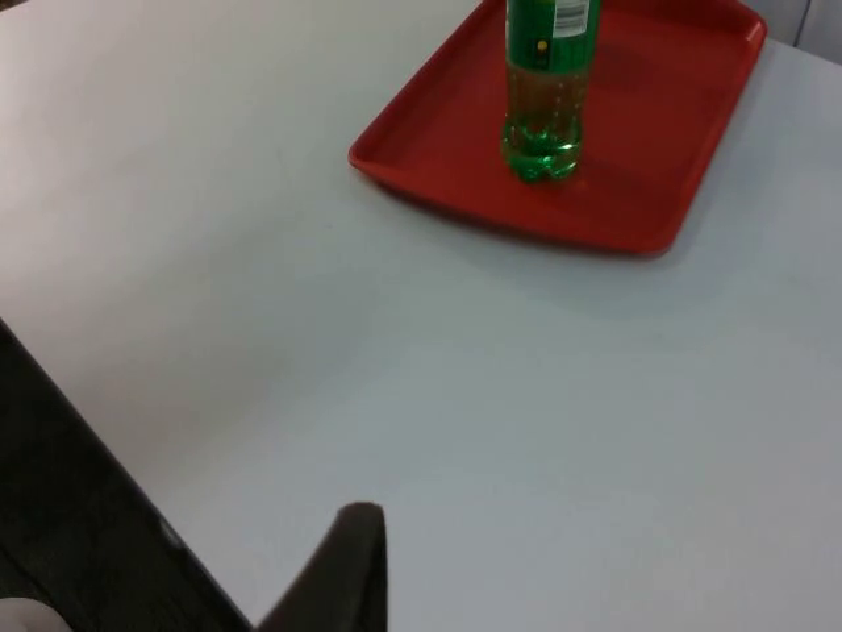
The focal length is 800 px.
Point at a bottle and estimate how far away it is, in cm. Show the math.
Location: (550, 33)
Edges: (507, 88), (585, 91)
Apparent span = √((585 - 507)² + (91 - 88)²) = 78 px
Real span ≈ 5.4 cm
Depth = focal length · real span / apparent span = 800 · 5.4 / 78 = 55.4 cm
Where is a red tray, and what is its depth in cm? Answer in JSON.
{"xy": [674, 62], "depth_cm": 70.8}
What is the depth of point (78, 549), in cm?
132.3
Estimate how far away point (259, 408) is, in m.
0.486
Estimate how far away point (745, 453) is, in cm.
44.4
